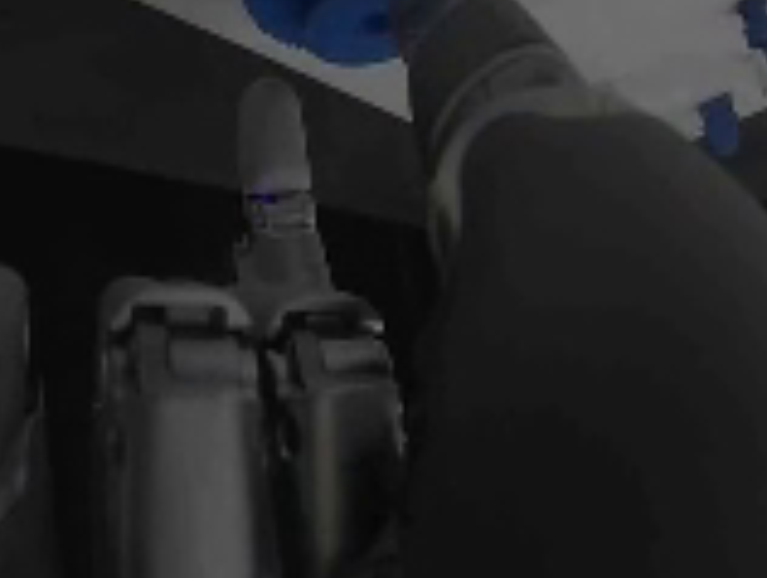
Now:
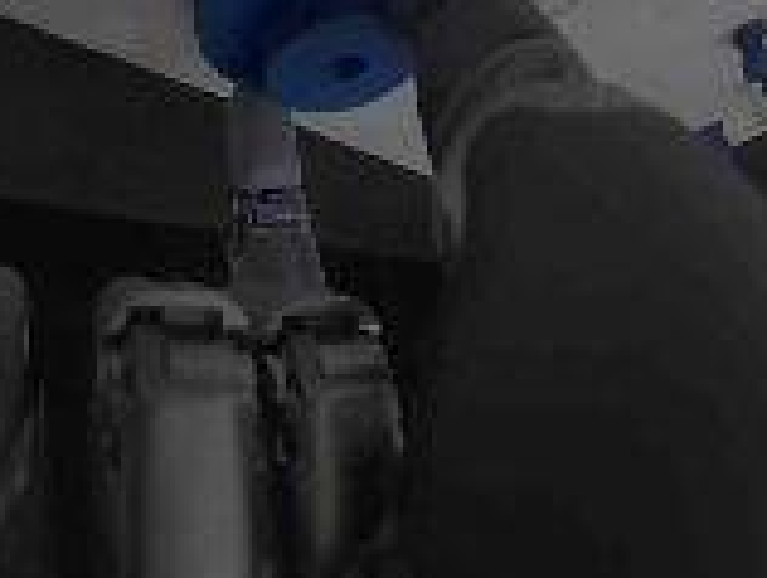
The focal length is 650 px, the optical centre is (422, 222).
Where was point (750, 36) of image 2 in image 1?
[753, 6]
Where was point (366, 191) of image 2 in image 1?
[388, 154]
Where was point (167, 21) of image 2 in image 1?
out of view
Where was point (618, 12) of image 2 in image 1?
out of view
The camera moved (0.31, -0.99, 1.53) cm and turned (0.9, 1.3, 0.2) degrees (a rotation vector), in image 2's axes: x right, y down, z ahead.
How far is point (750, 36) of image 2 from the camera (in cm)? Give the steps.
In image 1: (753, 6)
Lens distortion: too large to triangulate
Estimated depth ≈ 21.8 cm
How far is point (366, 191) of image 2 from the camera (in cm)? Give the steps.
In image 1: (388, 154)
Lens distortion: too large to triangulate
Estimated depth ≈ 29.6 cm
